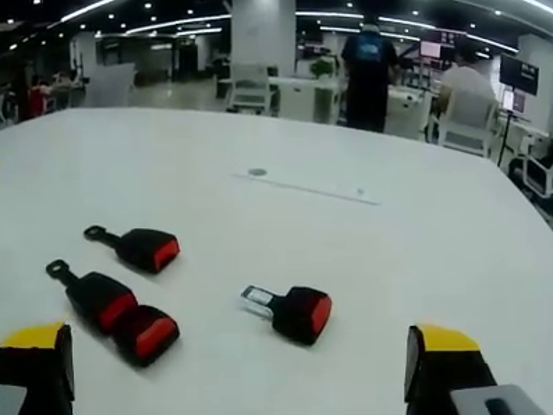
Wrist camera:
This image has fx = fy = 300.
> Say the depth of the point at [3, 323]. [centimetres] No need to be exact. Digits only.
20
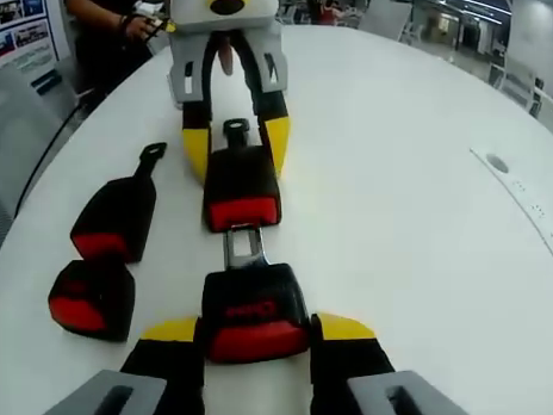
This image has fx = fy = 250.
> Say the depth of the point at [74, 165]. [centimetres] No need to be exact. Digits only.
25
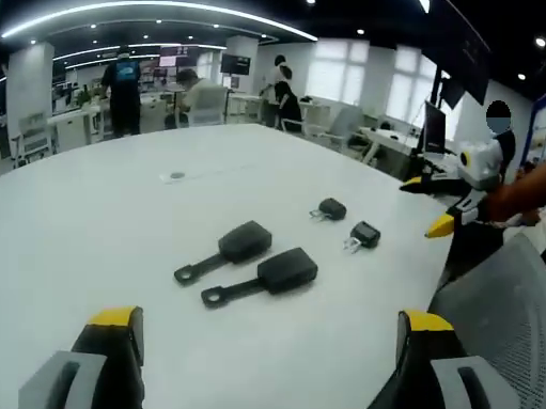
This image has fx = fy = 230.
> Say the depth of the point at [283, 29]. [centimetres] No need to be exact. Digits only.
447
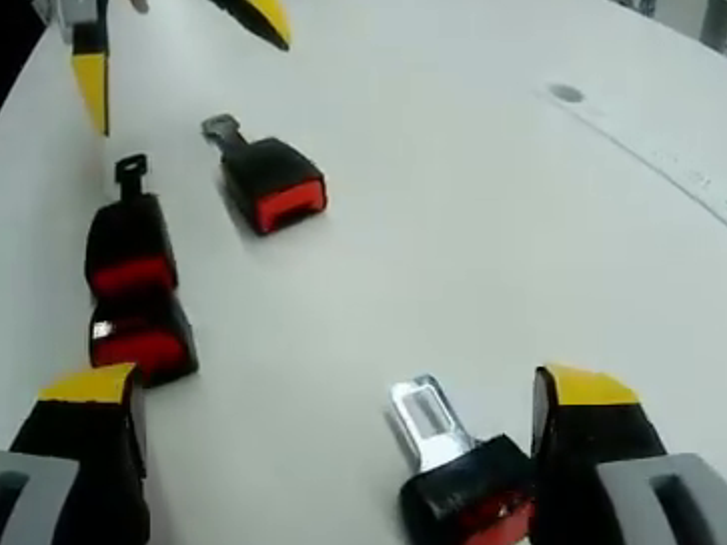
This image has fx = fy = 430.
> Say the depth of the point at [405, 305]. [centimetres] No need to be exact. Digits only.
22
